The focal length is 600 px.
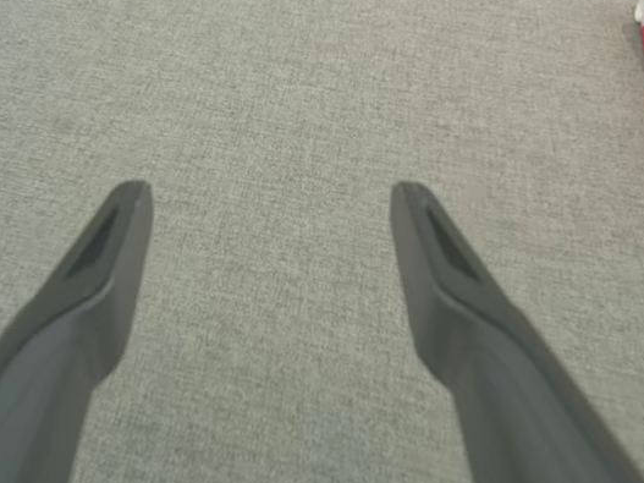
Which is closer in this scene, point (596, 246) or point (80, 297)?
point (80, 297)

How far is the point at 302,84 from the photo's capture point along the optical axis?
0.718 feet

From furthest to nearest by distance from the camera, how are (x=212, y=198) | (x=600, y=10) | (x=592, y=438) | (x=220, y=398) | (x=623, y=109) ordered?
(x=600, y=10), (x=623, y=109), (x=212, y=198), (x=220, y=398), (x=592, y=438)

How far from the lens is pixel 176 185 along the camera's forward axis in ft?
0.614

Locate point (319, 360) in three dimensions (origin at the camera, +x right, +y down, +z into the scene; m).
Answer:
(-0.001, 0.031, 0.164)

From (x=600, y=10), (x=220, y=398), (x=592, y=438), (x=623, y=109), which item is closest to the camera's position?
(x=592, y=438)

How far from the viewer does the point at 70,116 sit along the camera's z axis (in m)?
0.198

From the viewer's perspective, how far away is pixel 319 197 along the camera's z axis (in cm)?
19.1

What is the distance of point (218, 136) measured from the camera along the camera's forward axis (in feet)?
0.658

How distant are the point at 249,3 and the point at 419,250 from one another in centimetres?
19.1

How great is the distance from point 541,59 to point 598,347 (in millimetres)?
123

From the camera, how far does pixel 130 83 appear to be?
0.210 metres

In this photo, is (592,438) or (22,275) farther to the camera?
(22,275)

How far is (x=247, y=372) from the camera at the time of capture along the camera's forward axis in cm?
16.0

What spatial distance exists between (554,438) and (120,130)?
0.556 ft

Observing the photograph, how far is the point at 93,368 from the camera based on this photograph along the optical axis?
0.080 meters

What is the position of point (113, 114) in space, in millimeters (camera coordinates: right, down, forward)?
(-73, -45, 201)

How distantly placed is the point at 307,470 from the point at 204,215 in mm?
77

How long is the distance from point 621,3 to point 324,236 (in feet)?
0.643

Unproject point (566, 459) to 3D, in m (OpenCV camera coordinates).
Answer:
(0.025, 0.022, 0.067)

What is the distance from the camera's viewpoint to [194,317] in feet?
0.544

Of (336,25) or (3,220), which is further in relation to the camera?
(336,25)
